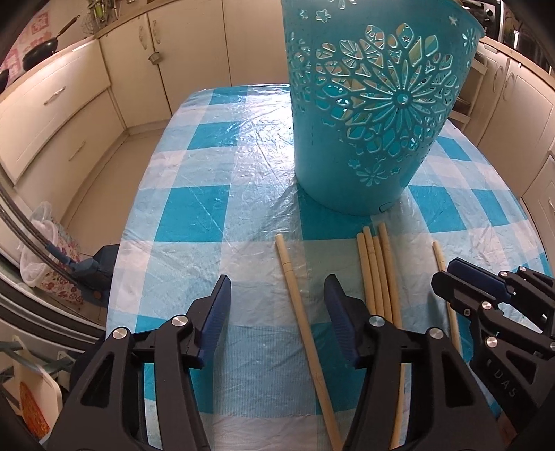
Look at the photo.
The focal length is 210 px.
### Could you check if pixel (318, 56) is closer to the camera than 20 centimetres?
yes

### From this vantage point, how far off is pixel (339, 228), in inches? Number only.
5.9

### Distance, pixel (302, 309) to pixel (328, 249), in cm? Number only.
4.4

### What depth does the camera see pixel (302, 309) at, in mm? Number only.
116

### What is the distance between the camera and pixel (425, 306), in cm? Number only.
11.0

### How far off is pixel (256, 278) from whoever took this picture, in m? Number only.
0.129

